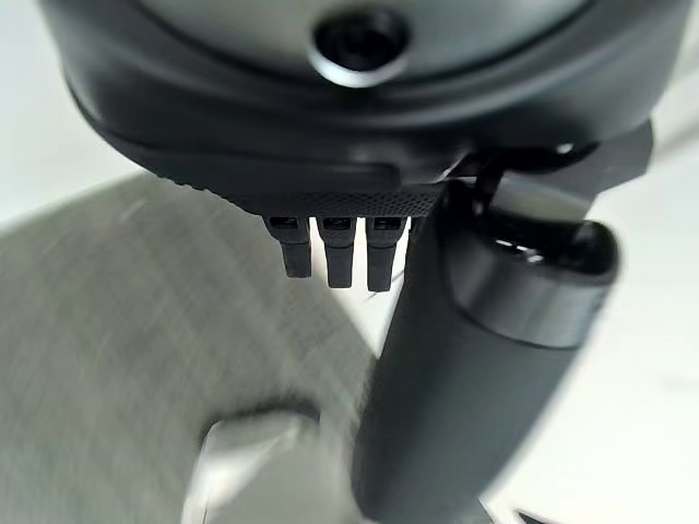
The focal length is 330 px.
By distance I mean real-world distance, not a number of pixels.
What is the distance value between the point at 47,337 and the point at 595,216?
0.660 m

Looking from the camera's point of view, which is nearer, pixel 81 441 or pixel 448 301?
pixel 448 301

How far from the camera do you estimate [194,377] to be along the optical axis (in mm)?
521

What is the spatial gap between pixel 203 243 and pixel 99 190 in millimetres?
178

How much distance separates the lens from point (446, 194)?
2.48 inches

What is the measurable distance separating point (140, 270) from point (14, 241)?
17.1 centimetres

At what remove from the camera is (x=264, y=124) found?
0.051 m

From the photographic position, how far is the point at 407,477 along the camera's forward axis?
8.8 cm

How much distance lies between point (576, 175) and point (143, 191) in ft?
2.179

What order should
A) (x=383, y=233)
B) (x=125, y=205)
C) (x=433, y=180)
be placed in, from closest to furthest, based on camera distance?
(x=433, y=180), (x=383, y=233), (x=125, y=205)

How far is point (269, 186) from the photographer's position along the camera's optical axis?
0.065 meters

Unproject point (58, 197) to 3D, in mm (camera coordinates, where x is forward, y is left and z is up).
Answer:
(506, 472, 121)

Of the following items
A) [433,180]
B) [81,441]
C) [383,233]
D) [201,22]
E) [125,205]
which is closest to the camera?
[201,22]

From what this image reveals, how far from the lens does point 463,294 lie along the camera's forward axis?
60 millimetres

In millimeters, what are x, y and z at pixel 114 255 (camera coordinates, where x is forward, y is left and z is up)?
(524, 398, 31)

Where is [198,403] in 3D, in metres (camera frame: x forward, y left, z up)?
(0.513, 0.259, -0.198)

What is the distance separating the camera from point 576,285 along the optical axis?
0.182 feet

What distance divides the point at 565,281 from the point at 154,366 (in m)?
0.590

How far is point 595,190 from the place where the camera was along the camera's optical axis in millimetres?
54

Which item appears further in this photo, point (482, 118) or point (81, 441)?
point (81, 441)

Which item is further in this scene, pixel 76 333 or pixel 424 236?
pixel 76 333

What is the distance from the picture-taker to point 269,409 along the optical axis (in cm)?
54.4

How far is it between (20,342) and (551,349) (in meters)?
0.659
